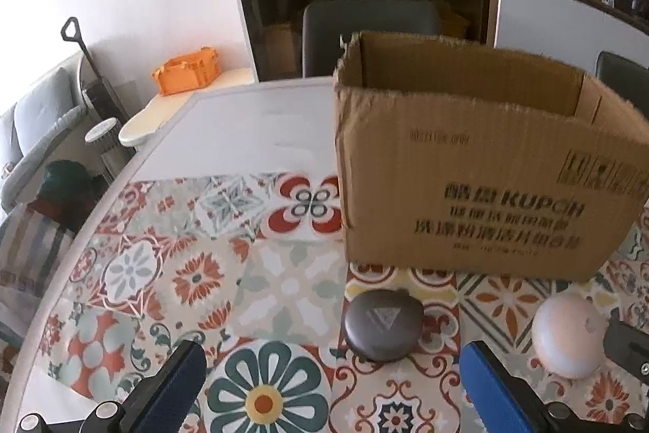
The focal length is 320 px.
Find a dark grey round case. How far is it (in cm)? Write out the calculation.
Position in the image: (382, 325)
Edge pixels: (342, 324), (422, 327)
Span in the image = sqrt((422 - 342)**2 + (327 - 324)**2) = 80 px
Physical span ~ 5.5 cm
Depth = focal length * physical span / span in the image = 320 * 5.5 / 80 = 22.0 cm
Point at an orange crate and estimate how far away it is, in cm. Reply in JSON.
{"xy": [185, 70], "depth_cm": 115.8}
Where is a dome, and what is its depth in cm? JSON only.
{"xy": [568, 341], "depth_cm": 17.5}
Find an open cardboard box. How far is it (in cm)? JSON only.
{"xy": [492, 191], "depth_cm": 17.8}
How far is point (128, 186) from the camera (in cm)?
39.1
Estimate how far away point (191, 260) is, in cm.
29.4
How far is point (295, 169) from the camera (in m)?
0.36
